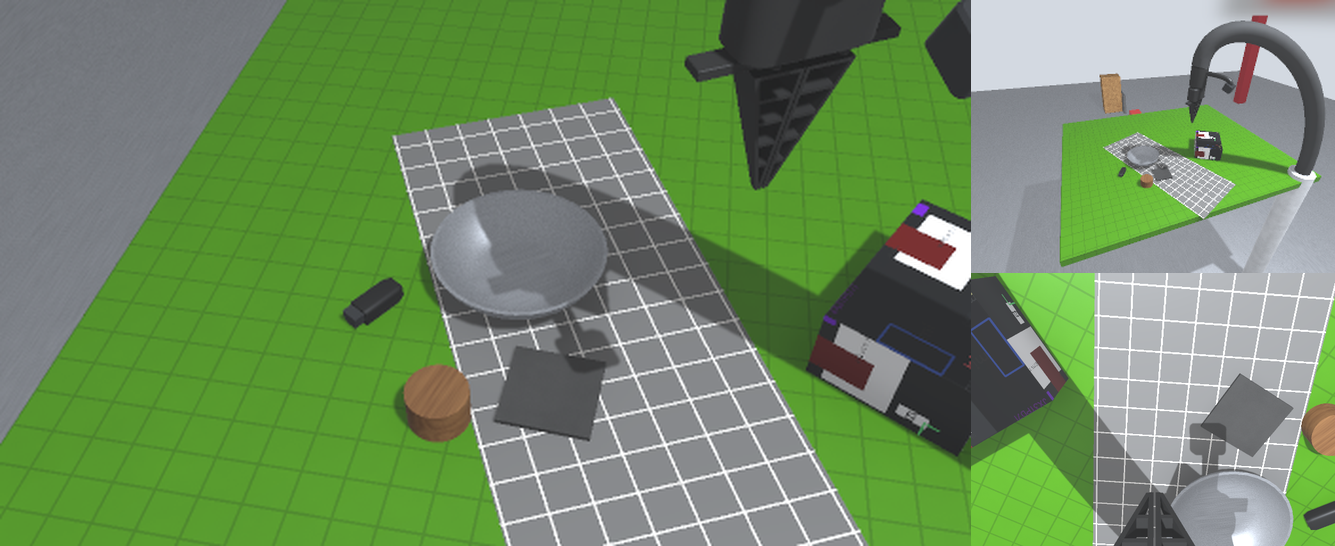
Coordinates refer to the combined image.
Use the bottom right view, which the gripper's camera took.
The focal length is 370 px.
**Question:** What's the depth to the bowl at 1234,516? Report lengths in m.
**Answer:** 0.420 m.

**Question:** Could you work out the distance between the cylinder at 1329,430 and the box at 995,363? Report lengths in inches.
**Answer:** 12.0 in.

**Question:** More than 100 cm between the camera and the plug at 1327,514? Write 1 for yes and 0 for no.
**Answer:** 0

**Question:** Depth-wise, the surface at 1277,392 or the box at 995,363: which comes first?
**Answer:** The box at 995,363.

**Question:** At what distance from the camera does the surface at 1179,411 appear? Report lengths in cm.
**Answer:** 37.5 cm.

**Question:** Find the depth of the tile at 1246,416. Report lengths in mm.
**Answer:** 372 mm.

